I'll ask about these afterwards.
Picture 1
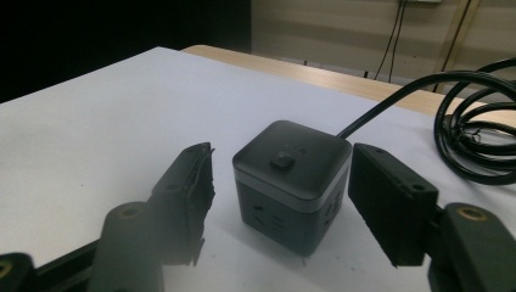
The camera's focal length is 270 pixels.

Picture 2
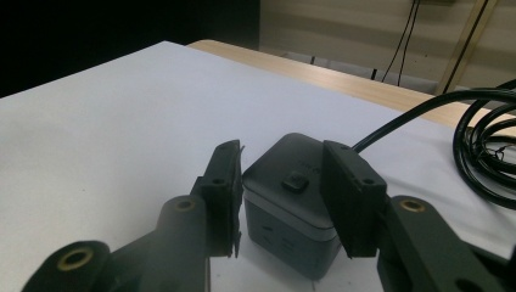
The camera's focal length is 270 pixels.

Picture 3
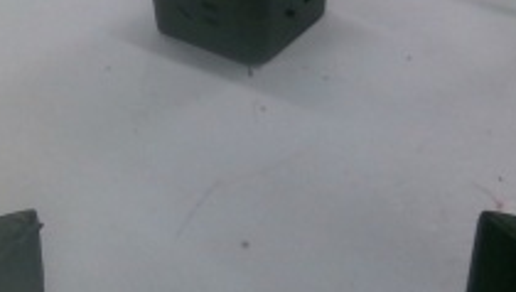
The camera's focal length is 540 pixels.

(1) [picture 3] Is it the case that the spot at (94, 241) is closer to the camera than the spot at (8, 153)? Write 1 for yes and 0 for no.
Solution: 1
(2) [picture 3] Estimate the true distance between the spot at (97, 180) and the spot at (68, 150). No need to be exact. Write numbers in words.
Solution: two centimetres
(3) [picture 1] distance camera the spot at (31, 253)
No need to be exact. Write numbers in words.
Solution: nineteen centimetres
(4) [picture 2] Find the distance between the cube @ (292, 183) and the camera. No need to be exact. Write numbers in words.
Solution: fourteen centimetres
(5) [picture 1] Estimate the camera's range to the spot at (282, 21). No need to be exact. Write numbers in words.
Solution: one hundred forty-eight centimetres
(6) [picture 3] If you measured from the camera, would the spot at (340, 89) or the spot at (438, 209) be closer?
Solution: the spot at (438, 209)
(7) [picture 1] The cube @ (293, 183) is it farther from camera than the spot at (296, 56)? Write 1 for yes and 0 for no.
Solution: 0
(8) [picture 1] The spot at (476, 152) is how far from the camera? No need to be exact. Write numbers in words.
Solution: twenty-two centimetres
